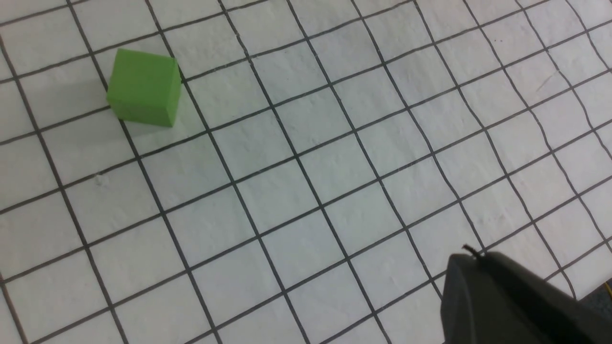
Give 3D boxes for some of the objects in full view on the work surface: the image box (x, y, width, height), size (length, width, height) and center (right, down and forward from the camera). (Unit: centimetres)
- green cube: [107, 49, 74, 78], [3.8, 3.6, 3.4], [-9.9, -5.0, 27.5] cm

